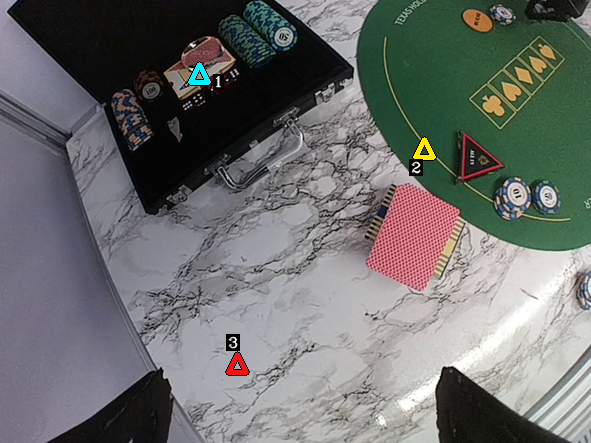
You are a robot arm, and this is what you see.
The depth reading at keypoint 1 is 38 centimeters.
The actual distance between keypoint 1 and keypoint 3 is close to 37 centimeters.
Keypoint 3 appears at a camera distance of 33 centimeters.
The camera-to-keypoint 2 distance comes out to 34 centimeters.
